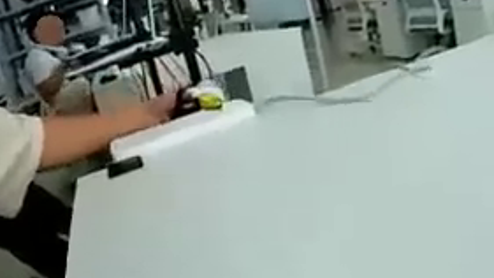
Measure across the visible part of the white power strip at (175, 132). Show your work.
Physical span ≈ 22.9 cm
Opposite edges: (111, 154), (253, 107)
Span in the image = sqrt((253 - 111)^2 + (154 - 107)^2) = 150 px
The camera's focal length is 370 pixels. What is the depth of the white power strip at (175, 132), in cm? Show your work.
Depth = focal length * physical span / span in the image = 370 * 22.9 / 150 = 56.5 cm
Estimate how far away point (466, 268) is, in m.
0.165
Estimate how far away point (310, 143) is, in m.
0.410
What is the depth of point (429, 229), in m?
0.209
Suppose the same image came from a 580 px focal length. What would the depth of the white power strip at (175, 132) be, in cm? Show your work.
Depth = focal length * physical span / span in the image = 580 * 22.9 / 150 = 88.5 cm
